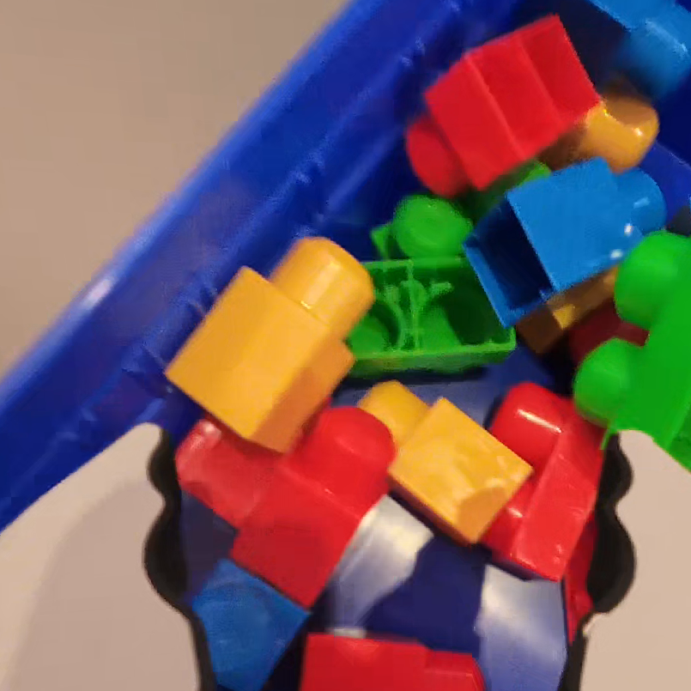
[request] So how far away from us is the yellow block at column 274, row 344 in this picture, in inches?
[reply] 7.6in
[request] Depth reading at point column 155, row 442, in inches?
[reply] 4.6in
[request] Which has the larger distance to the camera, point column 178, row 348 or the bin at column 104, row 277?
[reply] Point column 178, row 348
